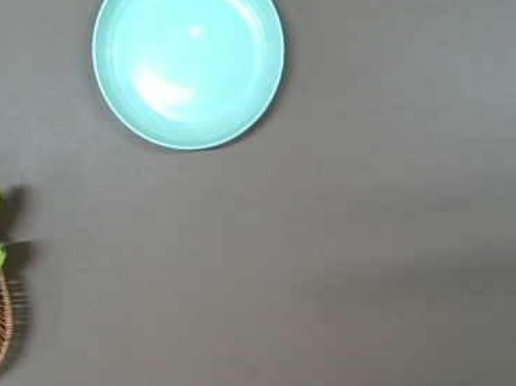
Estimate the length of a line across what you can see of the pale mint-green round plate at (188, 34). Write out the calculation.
Physical size ≈ 19.9 cm
Edges: (92, 49), (284, 49)
Size in pixels = 284 − 92 = 192 px
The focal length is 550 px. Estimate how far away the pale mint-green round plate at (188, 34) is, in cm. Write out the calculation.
Distance = focal length × physical size / size in pixels = 550 × 19.9 / 192 = 57.0 cm
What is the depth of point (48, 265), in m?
0.629
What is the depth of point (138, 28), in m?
0.575
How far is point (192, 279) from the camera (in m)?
0.630
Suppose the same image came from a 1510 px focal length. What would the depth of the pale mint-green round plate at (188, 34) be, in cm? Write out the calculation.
Distance = focal length × physical size / size in pixels = 1510 × 19.9 / 192 = 156.5 cm
